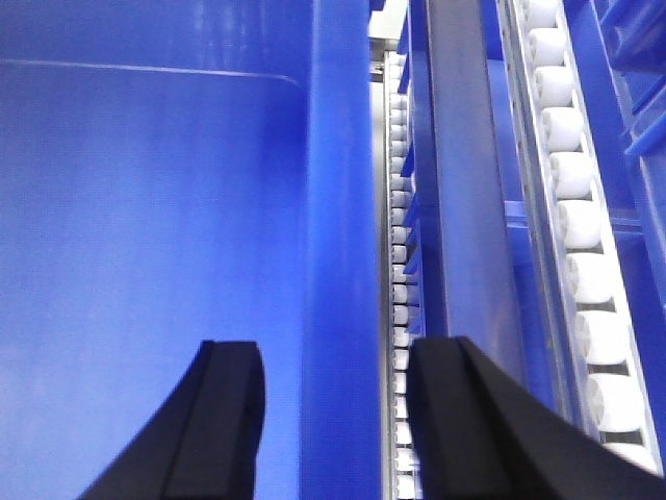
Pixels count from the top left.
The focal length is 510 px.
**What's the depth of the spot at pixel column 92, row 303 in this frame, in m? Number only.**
0.25

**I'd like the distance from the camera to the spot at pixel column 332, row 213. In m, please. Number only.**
0.17

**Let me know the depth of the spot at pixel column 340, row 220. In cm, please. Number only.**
17

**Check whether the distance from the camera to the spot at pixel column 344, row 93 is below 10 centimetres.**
No.

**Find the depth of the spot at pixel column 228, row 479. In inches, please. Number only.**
3

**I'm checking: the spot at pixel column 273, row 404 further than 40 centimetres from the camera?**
No.

